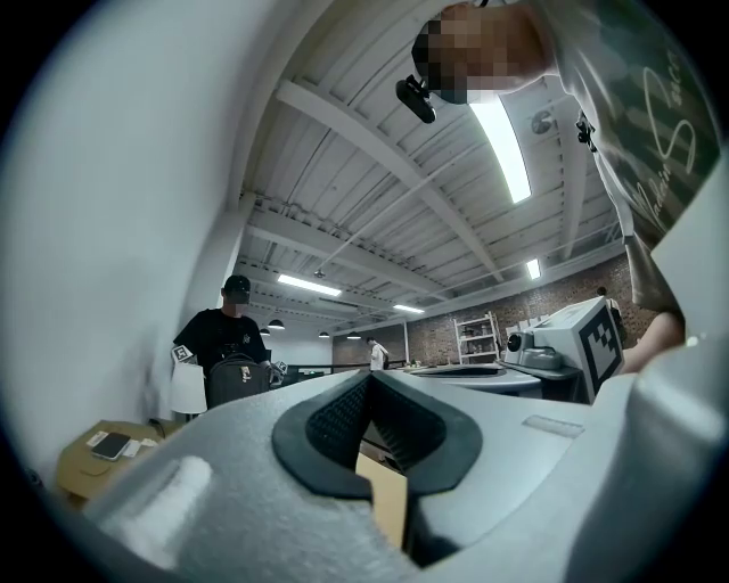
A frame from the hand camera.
In this picture, how far from the camera is the standing person at pixel (232, 330)? It may not be in the frame, in which case answer "NOT_FOUND".
Answer:
91 cm
